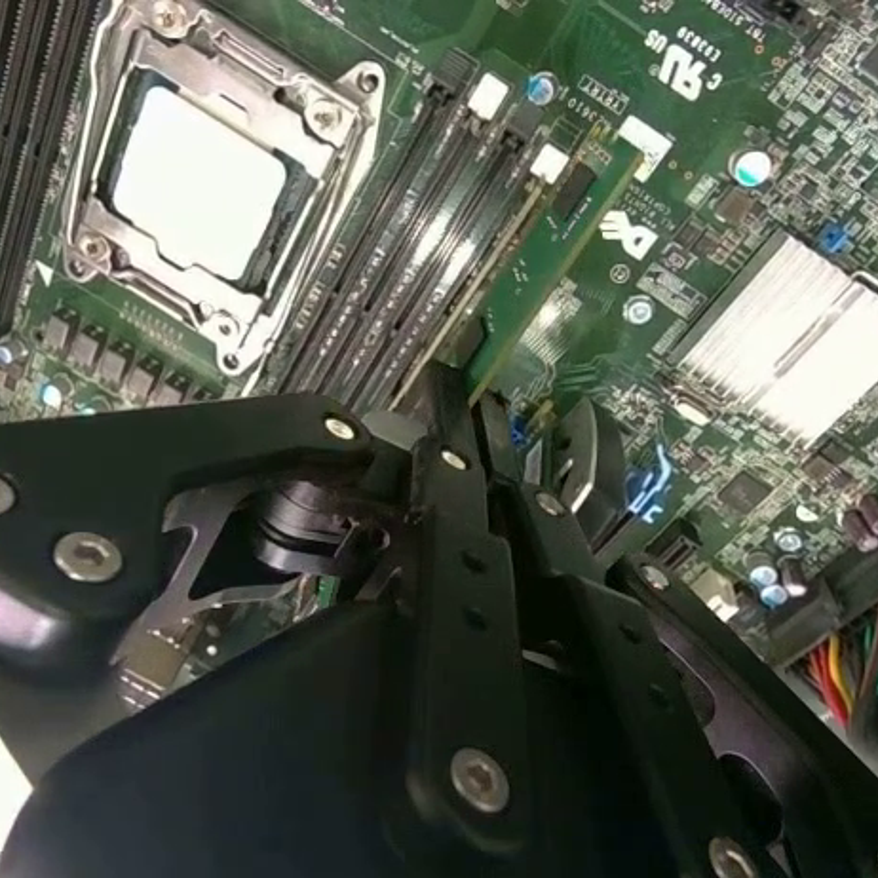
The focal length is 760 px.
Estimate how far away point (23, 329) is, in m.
0.251
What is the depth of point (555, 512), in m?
0.135
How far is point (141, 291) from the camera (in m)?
0.229
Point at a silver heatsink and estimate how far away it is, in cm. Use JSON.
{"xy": [797, 324], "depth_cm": 18.8}
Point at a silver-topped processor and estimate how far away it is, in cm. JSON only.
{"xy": [194, 185], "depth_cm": 20.7}
